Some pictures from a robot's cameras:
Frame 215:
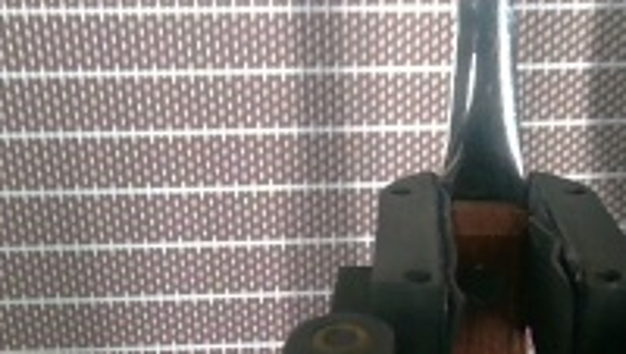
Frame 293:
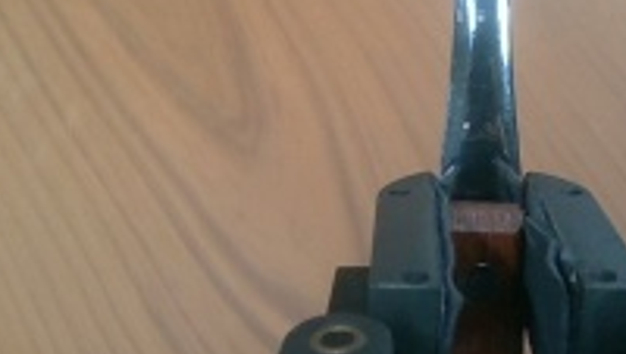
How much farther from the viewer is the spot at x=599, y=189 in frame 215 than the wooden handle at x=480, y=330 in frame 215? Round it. 0.06 m.
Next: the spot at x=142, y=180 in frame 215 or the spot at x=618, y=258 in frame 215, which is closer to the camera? The spot at x=618, y=258 in frame 215.
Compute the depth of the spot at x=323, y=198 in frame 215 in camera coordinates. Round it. 0.16 m.
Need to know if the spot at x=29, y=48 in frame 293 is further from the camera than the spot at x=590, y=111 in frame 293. Yes.
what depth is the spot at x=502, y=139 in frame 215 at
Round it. 0.11 m.
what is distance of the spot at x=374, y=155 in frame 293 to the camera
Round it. 0.22 m.
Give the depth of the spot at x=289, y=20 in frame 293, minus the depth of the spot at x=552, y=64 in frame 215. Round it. 0.09 m.
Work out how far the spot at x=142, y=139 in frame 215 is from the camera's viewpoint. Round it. 0.15 m.
